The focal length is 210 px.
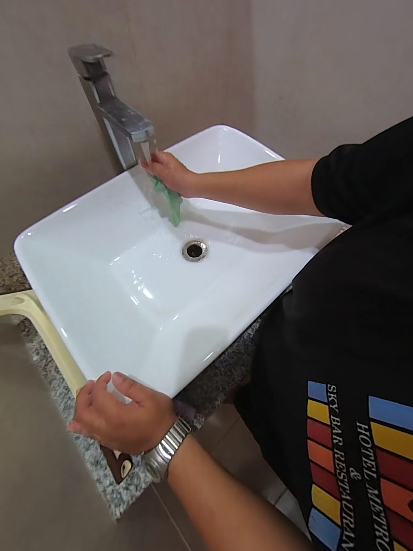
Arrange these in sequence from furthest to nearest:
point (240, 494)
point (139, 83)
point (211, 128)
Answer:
point (211, 128), point (139, 83), point (240, 494)

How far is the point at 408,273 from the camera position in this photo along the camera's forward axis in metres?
0.256

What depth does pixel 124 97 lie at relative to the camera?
489 millimetres

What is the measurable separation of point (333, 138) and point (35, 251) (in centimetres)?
69.2

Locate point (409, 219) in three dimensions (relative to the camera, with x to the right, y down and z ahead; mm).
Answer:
(235, -65, 239)

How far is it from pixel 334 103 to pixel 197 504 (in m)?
0.744

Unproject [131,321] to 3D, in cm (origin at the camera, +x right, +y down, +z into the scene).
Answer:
(-14.5, 8.8, 39.9)

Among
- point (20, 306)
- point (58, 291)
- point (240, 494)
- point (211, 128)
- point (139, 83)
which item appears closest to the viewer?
point (240, 494)

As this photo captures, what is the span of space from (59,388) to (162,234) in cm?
38.3

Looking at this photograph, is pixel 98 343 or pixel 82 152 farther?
pixel 82 152

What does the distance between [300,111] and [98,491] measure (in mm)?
897

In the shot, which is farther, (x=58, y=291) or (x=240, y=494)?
(x=58, y=291)

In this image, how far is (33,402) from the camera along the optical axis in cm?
34.9

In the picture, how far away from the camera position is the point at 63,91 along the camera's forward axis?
1.282ft

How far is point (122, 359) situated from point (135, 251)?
0.238 m

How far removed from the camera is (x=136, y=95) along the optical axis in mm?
495

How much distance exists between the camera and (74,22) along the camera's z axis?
0.346m

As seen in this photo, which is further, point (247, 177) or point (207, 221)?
point (207, 221)

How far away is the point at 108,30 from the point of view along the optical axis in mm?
380

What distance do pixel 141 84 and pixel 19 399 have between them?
2.210 ft

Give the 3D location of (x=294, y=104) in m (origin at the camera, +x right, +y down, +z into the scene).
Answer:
(0.225, -0.438, 0.529)

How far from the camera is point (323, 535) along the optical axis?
0.134 meters

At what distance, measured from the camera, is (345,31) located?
1.342 feet
